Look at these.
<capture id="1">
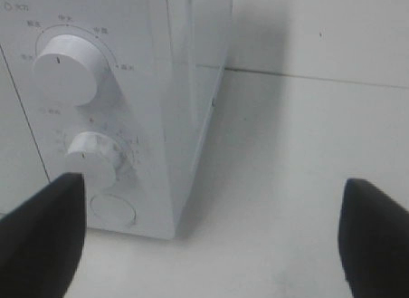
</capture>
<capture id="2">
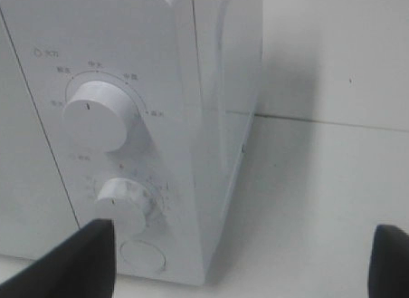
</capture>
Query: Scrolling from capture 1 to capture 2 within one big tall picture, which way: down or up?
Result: Up.
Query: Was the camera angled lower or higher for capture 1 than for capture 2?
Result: Lower.
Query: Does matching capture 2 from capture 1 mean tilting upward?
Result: Yes.
